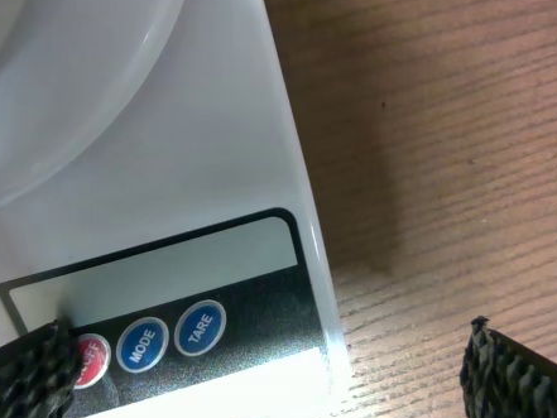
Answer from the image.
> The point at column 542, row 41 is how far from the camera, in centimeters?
12.5 cm
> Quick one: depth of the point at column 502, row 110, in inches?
5.0 in
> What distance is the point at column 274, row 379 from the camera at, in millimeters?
106 mm
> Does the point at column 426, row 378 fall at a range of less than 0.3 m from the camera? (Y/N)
Y
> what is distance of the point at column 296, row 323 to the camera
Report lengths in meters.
0.103 m
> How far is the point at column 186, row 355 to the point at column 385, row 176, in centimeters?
7.4 cm
